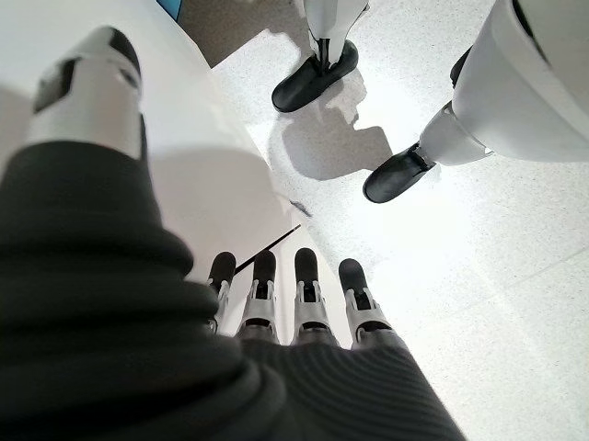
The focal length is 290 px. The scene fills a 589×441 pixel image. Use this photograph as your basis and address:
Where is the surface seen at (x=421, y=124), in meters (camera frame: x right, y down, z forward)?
(0.273, -0.150, 0.547)

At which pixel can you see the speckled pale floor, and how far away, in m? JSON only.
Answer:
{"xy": [515, 275], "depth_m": 0.515}

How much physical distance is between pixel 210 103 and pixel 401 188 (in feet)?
1.219

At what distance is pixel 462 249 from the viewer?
0.530 meters

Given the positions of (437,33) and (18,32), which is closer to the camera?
(18,32)

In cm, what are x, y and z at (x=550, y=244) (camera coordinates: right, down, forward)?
(47.5, 7.0, 51.3)

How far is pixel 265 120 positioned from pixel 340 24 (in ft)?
0.757

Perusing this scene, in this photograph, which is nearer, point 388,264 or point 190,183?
point 190,183

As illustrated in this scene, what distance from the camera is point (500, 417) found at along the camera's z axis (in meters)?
0.503

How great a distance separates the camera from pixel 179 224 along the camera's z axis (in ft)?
0.532

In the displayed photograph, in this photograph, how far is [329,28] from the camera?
0.419 meters

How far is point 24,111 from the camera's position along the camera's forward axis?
0.108 meters

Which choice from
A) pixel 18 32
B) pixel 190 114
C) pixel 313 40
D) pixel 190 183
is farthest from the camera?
pixel 313 40

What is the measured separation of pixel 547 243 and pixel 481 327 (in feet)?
0.608

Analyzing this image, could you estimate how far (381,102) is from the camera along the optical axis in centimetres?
55.9

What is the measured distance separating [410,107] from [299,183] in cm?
24.9

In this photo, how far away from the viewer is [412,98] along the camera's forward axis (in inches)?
21.62

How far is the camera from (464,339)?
1.706 ft
